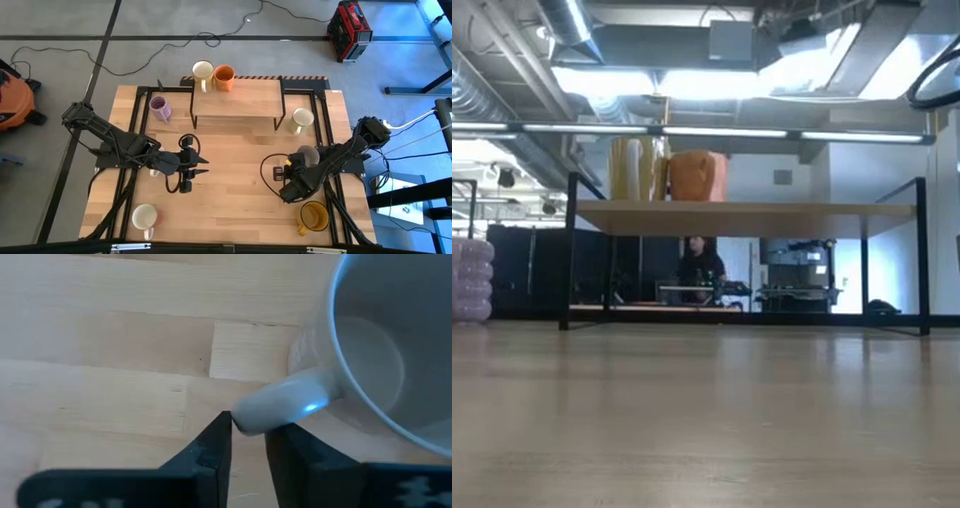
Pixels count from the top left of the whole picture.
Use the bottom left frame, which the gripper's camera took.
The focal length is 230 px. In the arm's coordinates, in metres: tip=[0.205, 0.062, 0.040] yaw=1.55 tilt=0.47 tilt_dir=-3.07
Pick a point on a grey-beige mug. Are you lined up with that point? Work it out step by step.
Grey-beige mug: at (373, 346)
Spot straight below the gripper: (248, 421)
Gap right in the picture: about 0.098 m
Gap up in the picture: about 0.053 m
Picture right, in the arm's axes = (cos(yaw), sin(yaw)) = (cos(1.55), sin(1.55)) = (0.021, 1.000)
Picture up, in the arm's axes = (-sin(yaw), cos(yaw)) = (-1.000, 0.021)
Move = gap right * picture right + gap up * picture up = 0.098 * (0.021, 1.000) + 0.053 * (-1.000, 0.021) = (-0.051, 0.099) m
Target = tip + move = (0.205, 0.062) + (-0.051, 0.099) = (0.154, 0.161) m
Length of the move = sqrt((-0.051)^2 + 0.099^2) = 0.111 m
Lined up (within 0.02 m)? 0.111 >= 0.02, so no
